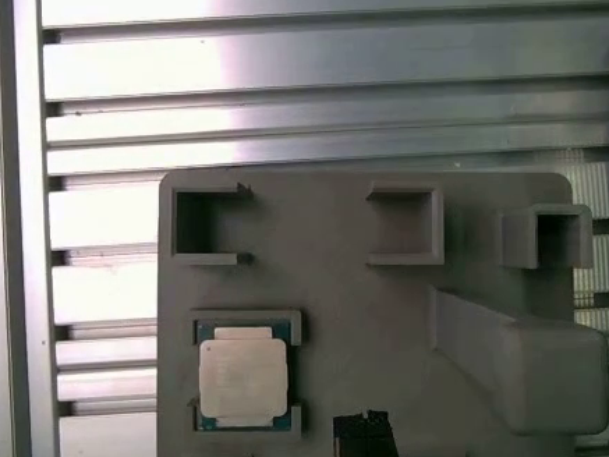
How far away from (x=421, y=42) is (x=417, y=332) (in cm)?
15.6

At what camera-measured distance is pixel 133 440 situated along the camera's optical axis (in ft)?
0.970

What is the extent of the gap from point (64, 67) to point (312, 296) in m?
0.181

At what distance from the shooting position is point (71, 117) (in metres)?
0.301

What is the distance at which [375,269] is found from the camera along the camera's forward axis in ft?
0.945

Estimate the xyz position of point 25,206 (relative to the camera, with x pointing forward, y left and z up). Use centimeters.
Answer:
(30.0, 14.8, 1.2)

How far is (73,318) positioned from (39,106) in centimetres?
11.5

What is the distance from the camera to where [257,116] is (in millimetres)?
298

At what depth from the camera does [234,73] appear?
0.979ft

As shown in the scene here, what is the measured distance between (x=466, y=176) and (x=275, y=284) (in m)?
0.115

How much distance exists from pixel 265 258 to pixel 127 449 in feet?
0.409

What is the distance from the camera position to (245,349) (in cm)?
27.4

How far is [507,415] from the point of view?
0.151 metres

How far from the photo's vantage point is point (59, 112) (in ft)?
0.995

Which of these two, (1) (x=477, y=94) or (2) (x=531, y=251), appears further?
(1) (x=477, y=94)

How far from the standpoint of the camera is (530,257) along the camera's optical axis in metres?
0.247

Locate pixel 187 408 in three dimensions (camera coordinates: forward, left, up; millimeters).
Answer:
(277, 58, -89)

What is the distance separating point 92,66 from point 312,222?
0.146 meters

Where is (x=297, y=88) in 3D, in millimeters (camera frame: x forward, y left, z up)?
(298, 3, 76)

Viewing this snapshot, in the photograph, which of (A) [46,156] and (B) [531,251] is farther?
(A) [46,156]
